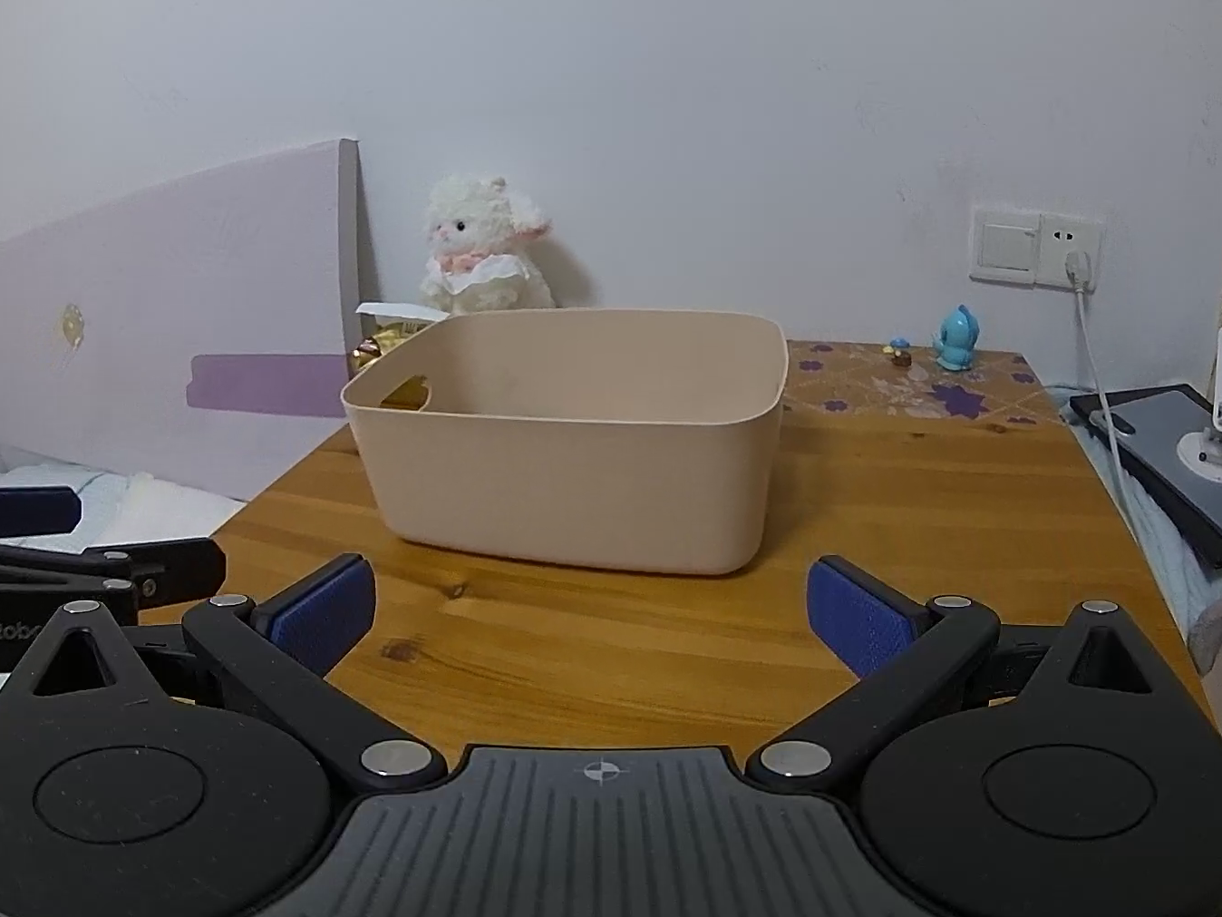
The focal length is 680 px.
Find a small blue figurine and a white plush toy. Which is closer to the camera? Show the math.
Small blue figurine: pixel (955, 338), depth: about 68.1 cm
White plush toy: pixel (480, 228), depth: about 75.7 cm
Compare the depths: 68.1 < 75.7
Closer: small blue figurine
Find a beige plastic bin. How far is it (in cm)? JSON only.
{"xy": [582, 437], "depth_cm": 38.5}
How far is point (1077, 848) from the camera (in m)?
0.037
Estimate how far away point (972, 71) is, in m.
0.620
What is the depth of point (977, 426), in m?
0.578
